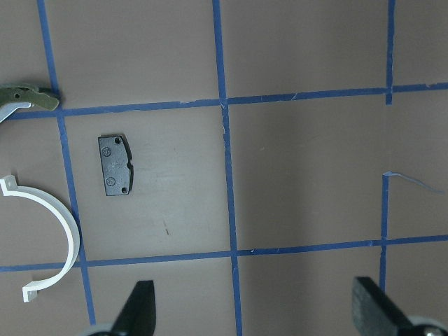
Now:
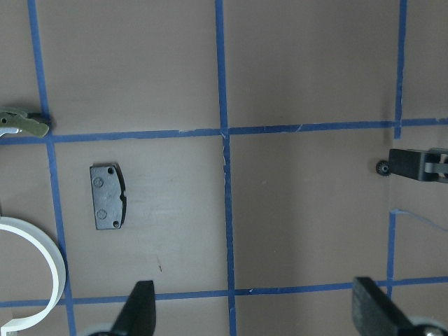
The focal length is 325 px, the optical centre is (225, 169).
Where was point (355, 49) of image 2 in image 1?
[346, 18]
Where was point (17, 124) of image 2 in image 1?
[29, 98]
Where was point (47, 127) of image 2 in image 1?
[57, 101]
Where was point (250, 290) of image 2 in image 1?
[251, 251]
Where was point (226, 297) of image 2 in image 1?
[229, 258]
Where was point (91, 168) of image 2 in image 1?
[99, 138]
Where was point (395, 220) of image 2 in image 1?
[388, 182]
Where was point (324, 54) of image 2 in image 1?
[317, 24]
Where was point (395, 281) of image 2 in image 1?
[389, 240]
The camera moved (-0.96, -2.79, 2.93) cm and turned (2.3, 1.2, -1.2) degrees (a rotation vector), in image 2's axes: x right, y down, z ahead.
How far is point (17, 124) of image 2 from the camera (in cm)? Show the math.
Match in image 1: (29, 98)
Lens distortion: small
Corrected for the turn = (29, 98) rotated by (-2.3, -1.2, 1.2) degrees = (23, 107)
Shift in y = 107 − 124 = -17 px
Pixels from centre = 107 − 169 = -62 px
Depth = (focal length × move down − pixels from centre × move ahead) / shift = (325 × (-2.79) − (-62) × 2.93) / (-17) = (-906.75 − (-181.66)) / (-17) = -725.09 / (-17) = 42.7 cm
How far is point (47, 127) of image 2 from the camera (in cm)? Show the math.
Match in image 1: (57, 101)
Lens distortion: small
Corrected for the turn = (57, 101) rotated by (-2.3, -1.2, 1.2) degrees = (51, 110)
Shift in y = 110 − 127 = -17 px
Pixels from centre = 110 − 169 = -59 px
Depth = (focal length × move down − pixels from centre × move ahead) / shift = (325 × (-2.79) − (-59) × 2.93) / (-17) = (-906.75 − (-172.87)) / (-17) = -733.88 / (-17) = 43.2 cm
